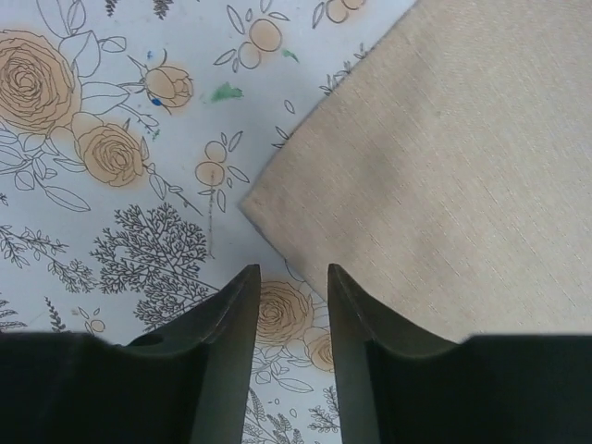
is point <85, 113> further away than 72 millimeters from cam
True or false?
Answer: true
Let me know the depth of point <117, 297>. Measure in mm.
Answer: 181 millimeters or so.
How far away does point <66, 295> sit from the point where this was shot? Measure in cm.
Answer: It's roughly 18.0 centimeters from the lens.
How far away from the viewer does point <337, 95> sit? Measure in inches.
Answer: Somewhere near 5.9 inches.
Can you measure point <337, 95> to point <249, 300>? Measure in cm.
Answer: Somewhere around 9.1 centimeters.
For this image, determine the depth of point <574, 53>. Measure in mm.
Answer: Roughly 148 millimeters from the viewpoint.
